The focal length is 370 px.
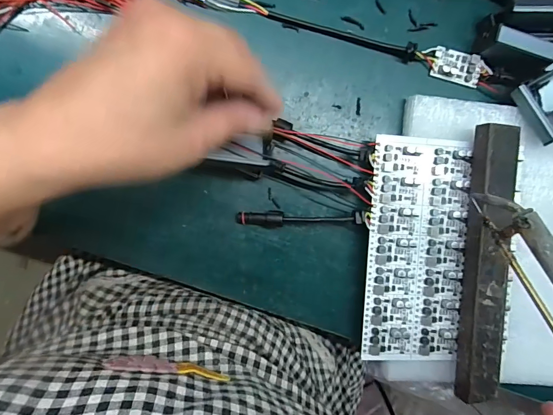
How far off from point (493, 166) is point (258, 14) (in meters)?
0.208

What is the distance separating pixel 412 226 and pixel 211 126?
0.582 ft

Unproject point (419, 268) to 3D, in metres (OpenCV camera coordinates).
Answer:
(0.112, 0.048, 0.290)

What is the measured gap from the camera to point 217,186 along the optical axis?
293mm

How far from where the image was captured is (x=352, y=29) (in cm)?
29.1

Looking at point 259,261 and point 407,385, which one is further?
point 407,385

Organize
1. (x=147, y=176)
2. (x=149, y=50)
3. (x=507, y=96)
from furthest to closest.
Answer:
(x=507, y=96)
(x=147, y=176)
(x=149, y=50)

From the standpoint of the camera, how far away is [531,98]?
27.7 cm

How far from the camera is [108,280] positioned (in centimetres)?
35.1

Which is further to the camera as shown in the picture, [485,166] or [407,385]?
[407,385]

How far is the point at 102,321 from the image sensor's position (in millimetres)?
324

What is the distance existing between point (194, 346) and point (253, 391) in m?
0.057

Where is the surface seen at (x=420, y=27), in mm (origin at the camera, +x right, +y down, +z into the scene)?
(115, -143, 293)

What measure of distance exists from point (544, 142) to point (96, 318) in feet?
1.287

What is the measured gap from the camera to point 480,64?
0.964 ft

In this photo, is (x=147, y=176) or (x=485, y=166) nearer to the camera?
(x=147, y=176)

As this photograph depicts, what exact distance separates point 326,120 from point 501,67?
0.143 m

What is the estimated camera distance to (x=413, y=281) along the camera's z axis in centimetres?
29.1

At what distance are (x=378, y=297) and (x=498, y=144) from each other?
143mm

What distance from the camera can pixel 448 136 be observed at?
0.940 ft

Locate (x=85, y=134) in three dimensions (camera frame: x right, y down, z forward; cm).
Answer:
(-7.9, -3.0, 15.6)

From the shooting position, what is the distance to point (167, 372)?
8.17 inches

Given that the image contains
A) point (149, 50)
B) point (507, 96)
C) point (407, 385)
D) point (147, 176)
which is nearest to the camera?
point (149, 50)
